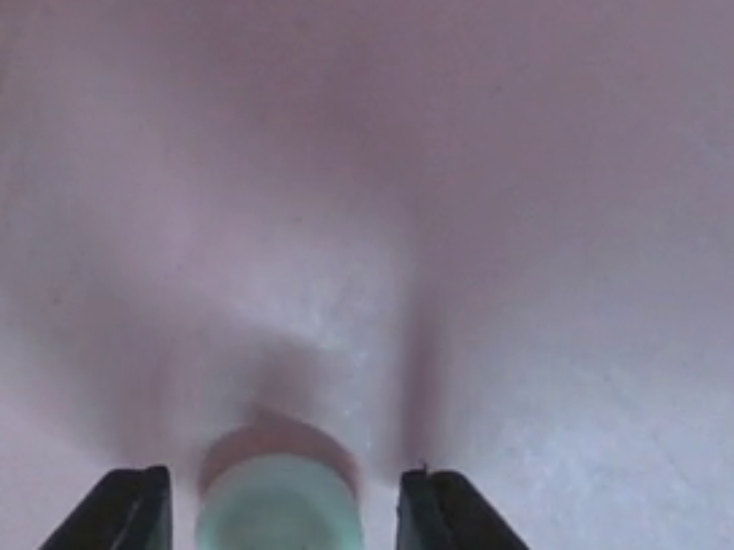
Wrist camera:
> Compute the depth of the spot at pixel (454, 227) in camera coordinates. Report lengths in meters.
The spot at pixel (454, 227) is at a depth of 0.090 meters.
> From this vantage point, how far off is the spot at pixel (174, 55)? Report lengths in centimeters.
The estimated depth of the spot at pixel (174, 55) from the camera is 8.1 centimeters.
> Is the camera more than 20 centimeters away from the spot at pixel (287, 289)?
no
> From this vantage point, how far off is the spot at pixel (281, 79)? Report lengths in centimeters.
The z-distance from the camera to the spot at pixel (281, 79) is 8.2 centimeters.
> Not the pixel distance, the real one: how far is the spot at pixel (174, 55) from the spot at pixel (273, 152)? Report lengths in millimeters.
From the spot at pixel (174, 55) to the spot at pixel (273, 152) it is 11 millimeters.
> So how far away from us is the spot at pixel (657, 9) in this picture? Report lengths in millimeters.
Relative to the camera, the spot at pixel (657, 9) sits at a depth of 80 millimeters.
